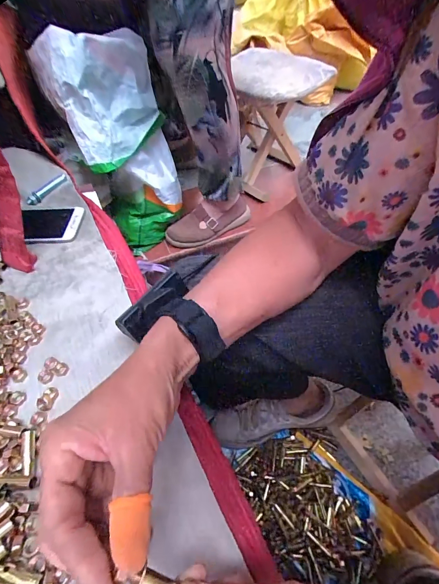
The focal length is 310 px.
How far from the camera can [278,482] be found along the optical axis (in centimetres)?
58.3

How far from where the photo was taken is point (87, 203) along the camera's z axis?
47.7 centimetres

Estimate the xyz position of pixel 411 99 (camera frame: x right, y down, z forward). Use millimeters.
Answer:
(113, -114, 185)

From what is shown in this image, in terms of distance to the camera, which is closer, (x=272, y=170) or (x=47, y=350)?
(x=47, y=350)

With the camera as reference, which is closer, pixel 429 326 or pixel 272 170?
pixel 429 326

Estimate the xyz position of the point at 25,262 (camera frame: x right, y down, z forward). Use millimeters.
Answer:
(-245, -38, 397)

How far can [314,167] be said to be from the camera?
257 mm

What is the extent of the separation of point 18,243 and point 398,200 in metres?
0.411

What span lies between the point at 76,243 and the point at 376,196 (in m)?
0.365

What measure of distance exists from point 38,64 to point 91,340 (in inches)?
23.19

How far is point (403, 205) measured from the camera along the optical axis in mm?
233

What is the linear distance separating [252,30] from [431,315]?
5.617 feet

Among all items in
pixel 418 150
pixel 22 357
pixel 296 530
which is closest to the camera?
pixel 418 150

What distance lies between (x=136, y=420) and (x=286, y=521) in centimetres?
51.1

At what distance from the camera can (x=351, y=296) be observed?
349 mm

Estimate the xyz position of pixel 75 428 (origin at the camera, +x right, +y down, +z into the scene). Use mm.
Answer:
(-84, 80, 184)

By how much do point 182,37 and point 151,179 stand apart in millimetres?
282

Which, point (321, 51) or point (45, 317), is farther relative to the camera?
point (321, 51)

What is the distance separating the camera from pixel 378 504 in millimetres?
549

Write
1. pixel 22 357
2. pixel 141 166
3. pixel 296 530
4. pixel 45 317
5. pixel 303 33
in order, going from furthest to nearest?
pixel 303 33 > pixel 141 166 > pixel 296 530 > pixel 45 317 > pixel 22 357

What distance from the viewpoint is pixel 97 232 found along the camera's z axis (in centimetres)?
44.6

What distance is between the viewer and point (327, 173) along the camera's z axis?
0.243 m

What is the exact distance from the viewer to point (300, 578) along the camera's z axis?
511 mm
